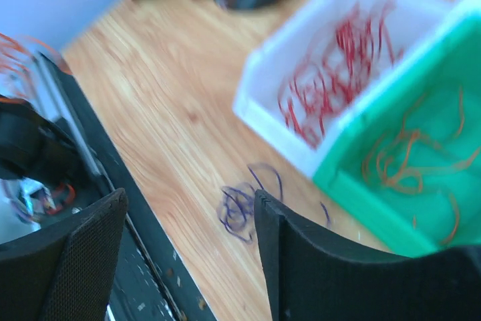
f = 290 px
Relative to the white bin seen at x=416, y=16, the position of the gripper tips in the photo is lower.
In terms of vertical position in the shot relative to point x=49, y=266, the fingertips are further up.
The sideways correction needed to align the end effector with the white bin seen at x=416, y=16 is 7.9 in right.
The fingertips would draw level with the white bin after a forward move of 7.3 in.
